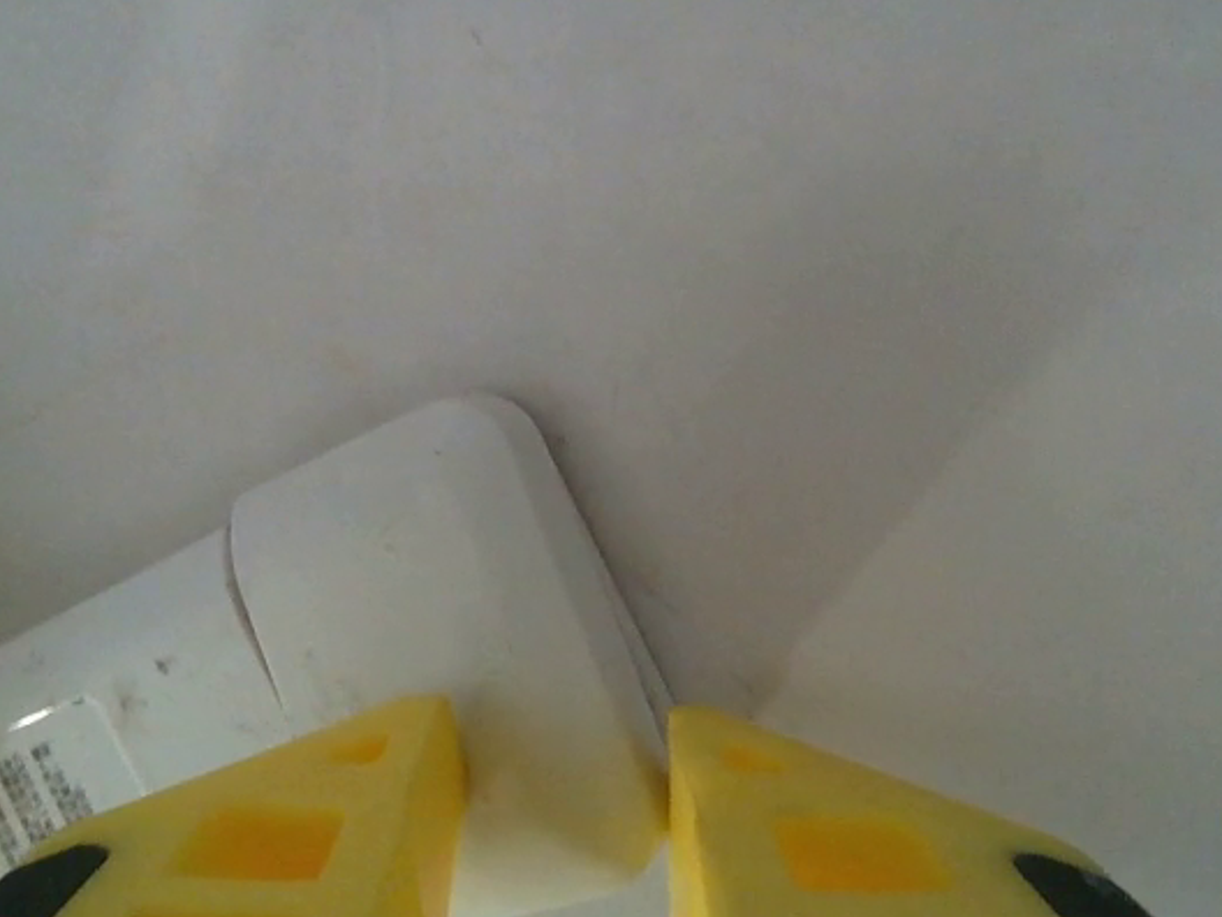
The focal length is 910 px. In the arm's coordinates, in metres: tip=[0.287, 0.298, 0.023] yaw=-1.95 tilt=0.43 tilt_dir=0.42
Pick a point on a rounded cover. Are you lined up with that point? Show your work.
Rounded cover: pixel (410, 568)
Spot straight below the gripper: (557, 753)
Error right in the picture ≈ -0.016 m
Error up in the picture ≈ 0.018 m
Picture right, in the arm's axes = (cos(yaw), sin(yaw)) = (cos(-1.95), sin(-1.95)) = (-0.370, -0.929)
Picture up, in the arm's axes = (-sin(yaw), cos(yaw)) = (0.929, -0.370)
Move = error right × picture right + error up × picture up = -0.016 × (-0.370, -0.929) + 0.018 × (0.929, -0.370) = (0.023, 0.008) m
New position = tip + move = (0.287, 0.298) + (0.023, 0.008) = (0.310, 0.306) m
Distance to move = √(0.023² + 0.008²) = 0.024 m
Lined up (within 0.02 m)? 0.024 ≥ 0.02, so no
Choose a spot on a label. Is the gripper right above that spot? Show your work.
Label: pixel (28, 788)
Spot straight below the gripper: (557, 753)
Error right in the picture ≈ -0.068 m
Error up in the picture ≈ -0.015 m
Picture right, in the arm's axes = (cos(yaw), sin(yaw)) = (cos(-1.95), sin(-1.95)) = (-0.370, -0.929)
Picture up, in the arm's axes = (-sin(yaw), cos(yaw)) = (0.929, -0.370)
Move = error right × picture right + error up × picture up = -0.068 × (-0.370, -0.929) + (-0.015) × (0.929, -0.370) = (0.011, 0.069) m
New position = tip + move = (0.287, 0.298) + (0.011, 0.069) = (0.298, 0.367) m
Distance to move = √(0.011² + 0.069²) = 0.070 m
Lined up (within 0.02 m)? 0.070 ≥ 0.02, so no
